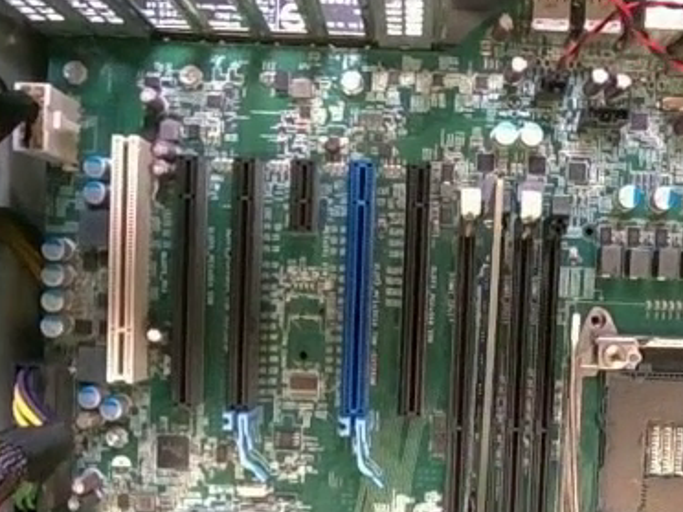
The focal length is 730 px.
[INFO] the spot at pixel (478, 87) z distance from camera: 263 mm.
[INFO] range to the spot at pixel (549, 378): 249 mm.
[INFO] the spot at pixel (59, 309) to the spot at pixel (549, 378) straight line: 174 mm.
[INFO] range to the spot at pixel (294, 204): 258 mm.
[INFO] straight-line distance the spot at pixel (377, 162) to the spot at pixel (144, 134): 84 mm.
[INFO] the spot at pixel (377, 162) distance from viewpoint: 265 mm.
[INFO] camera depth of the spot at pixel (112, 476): 266 mm.
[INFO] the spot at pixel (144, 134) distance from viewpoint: 271 mm.
